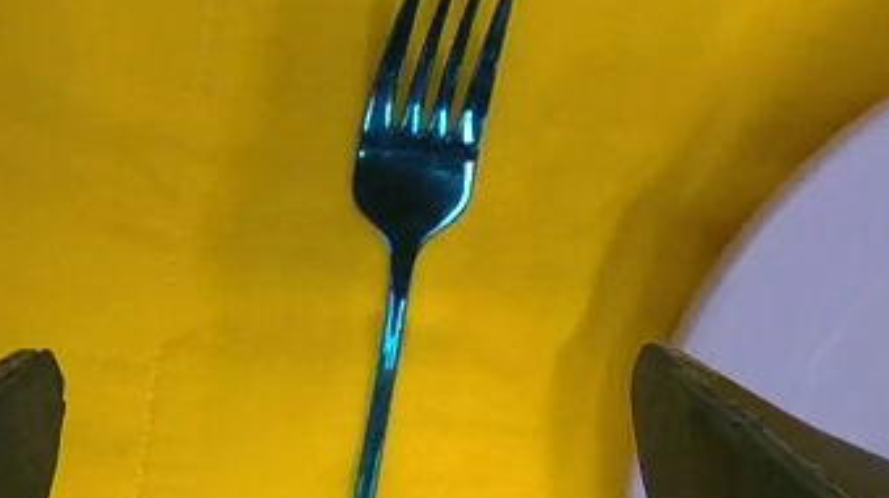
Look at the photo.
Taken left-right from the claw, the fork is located 1.4 centimeters right.
